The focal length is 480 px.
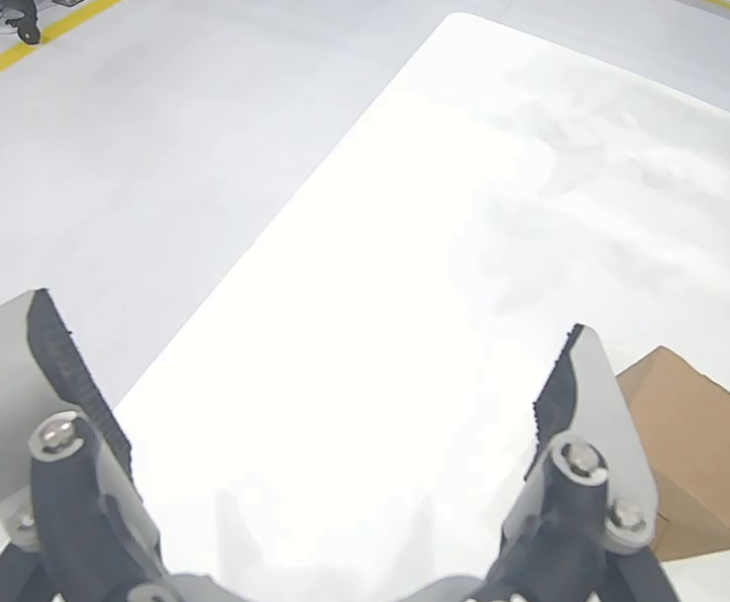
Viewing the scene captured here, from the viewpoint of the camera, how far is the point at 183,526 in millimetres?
263

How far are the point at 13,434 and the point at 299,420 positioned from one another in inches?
9.79

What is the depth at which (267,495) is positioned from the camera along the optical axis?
281mm

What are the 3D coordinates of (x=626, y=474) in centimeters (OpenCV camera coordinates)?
(4.7, 3.1, 8.7)

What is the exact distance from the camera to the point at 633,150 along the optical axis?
546mm

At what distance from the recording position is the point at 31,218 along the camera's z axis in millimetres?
1145

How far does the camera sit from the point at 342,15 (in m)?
1.904

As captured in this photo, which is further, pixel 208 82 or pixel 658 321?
pixel 208 82

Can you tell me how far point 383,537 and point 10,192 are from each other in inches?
54.86

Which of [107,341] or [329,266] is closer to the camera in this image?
[329,266]

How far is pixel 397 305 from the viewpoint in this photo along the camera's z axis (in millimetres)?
380

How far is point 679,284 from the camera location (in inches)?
17.42

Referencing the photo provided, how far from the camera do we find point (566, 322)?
1.303 feet

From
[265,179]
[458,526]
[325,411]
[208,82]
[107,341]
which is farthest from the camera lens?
[208,82]

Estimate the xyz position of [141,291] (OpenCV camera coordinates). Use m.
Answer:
(-0.519, -0.022, 1.063)

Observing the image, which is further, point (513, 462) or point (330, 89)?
point (330, 89)

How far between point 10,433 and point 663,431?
0.291 meters

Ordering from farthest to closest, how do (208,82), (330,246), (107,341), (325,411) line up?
(208,82), (107,341), (330,246), (325,411)

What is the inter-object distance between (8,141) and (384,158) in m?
1.393

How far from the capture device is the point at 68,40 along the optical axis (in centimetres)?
163.0

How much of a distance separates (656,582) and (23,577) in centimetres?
10.6

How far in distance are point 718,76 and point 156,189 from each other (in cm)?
221.5

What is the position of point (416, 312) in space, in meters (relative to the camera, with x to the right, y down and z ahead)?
(0.040, 0.009, 0.379)
